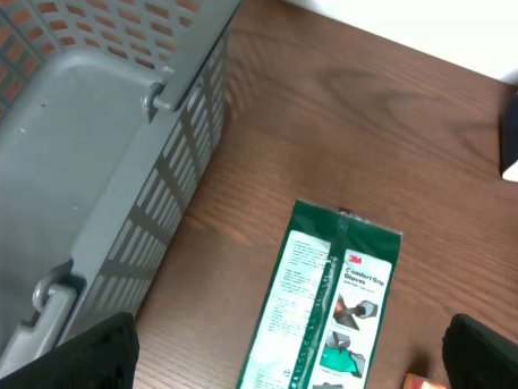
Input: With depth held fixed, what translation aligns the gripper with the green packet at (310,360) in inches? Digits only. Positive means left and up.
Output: [-0.9, -10.2]
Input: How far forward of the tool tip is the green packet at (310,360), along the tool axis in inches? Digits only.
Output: 8.5
